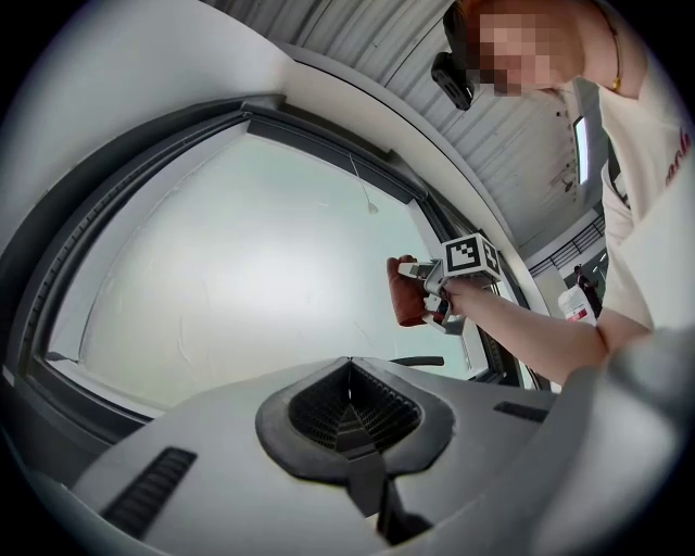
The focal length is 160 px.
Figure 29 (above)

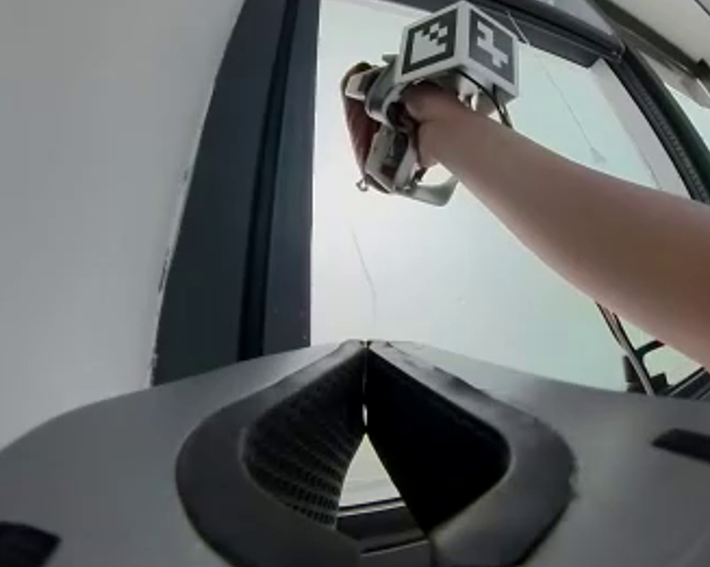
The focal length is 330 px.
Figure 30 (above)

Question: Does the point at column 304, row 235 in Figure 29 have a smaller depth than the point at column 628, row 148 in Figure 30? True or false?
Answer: true

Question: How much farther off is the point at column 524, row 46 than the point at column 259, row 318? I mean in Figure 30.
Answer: 37.5 centimetres

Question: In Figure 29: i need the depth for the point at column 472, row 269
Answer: 20.1 centimetres

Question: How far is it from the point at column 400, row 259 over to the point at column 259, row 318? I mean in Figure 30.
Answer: 17.9 centimetres

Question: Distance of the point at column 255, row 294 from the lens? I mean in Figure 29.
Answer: 20.9 centimetres

